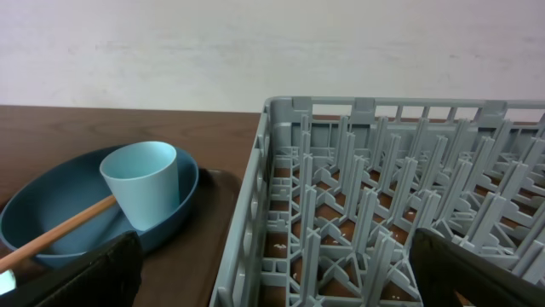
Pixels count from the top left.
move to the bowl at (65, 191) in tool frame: left: 0.254 m, then down: 0.113 m, then forward: 0.213 m
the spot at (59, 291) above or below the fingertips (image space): below
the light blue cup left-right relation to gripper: left
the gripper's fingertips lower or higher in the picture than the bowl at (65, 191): lower
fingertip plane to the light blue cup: 0.200 m
